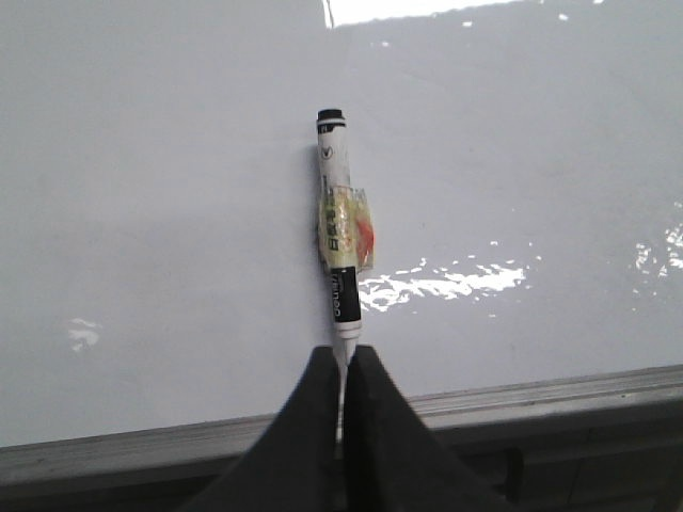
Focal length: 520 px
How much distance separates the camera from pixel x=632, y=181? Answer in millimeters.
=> 309 mm
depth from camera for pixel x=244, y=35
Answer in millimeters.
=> 303 mm
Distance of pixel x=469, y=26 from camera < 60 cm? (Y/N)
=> Y
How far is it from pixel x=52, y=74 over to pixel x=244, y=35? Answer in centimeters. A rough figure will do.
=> 11 cm
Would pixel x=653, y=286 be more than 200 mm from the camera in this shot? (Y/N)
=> Y
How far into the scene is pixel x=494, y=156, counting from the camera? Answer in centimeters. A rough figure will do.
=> 31 cm
